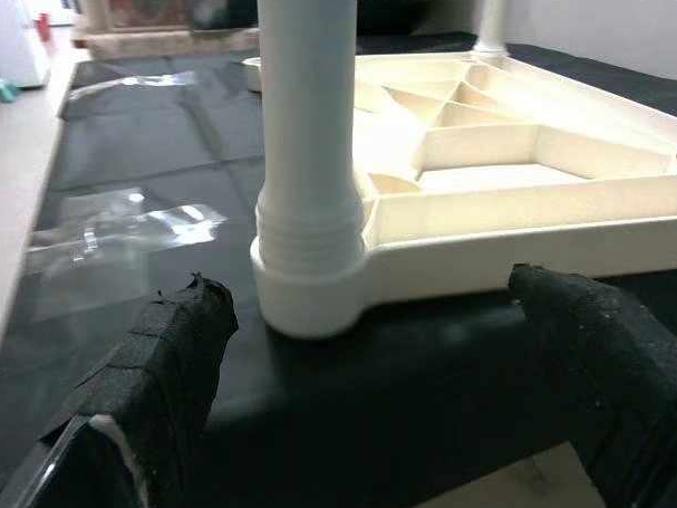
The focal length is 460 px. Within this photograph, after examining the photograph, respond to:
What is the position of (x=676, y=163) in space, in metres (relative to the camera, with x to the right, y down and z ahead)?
(0.223, -0.060, 0.297)

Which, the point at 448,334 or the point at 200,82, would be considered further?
the point at 200,82

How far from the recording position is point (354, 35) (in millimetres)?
161

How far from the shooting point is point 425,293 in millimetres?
239

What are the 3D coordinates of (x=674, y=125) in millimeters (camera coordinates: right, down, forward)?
(247, -94, 331)

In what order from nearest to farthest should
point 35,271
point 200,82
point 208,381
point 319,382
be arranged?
point 208,381, point 319,382, point 35,271, point 200,82

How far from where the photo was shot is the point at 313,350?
8.53 inches

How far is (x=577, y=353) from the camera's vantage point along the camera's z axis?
0.257 feet

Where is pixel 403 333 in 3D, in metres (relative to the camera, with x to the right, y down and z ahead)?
(0.032, 0.039, 0.226)

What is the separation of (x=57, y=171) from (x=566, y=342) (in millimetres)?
437

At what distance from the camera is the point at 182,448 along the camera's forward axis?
7.7 cm

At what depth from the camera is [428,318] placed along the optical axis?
23.4cm

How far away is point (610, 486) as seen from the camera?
7.0cm

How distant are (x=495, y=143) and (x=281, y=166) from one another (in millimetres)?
252

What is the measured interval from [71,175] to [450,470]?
14.63 inches

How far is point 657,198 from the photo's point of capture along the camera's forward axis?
0.24 meters

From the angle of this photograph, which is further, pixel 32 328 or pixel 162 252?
pixel 162 252

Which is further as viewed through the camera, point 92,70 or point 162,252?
point 92,70

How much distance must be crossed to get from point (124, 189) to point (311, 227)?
247 mm

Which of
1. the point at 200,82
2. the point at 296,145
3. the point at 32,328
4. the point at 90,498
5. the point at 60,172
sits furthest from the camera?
the point at 200,82

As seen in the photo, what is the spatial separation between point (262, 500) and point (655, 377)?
0.577ft

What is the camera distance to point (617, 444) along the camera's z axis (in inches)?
2.71
